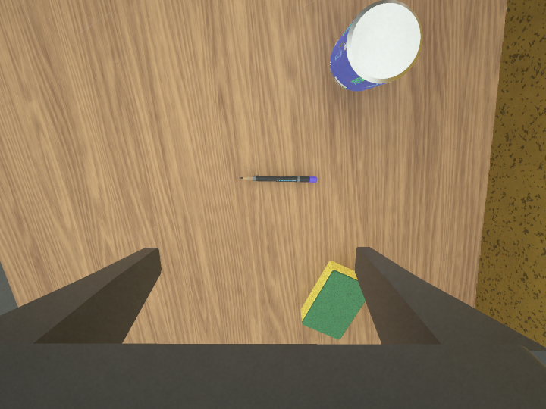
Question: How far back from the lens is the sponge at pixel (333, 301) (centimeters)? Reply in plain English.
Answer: It's roughly 46 cm from the lens.

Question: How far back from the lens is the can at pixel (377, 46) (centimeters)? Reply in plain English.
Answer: It's roughly 29 cm from the lens.

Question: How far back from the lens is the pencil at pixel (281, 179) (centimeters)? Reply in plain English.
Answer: It's roughly 43 cm from the lens.

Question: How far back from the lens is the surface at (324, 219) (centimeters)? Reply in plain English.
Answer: It's roughly 46 cm from the lens.

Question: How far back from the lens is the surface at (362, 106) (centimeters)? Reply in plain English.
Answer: It's roughly 41 cm from the lens.

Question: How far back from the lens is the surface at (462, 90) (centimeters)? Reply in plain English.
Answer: It's roughly 40 cm from the lens.

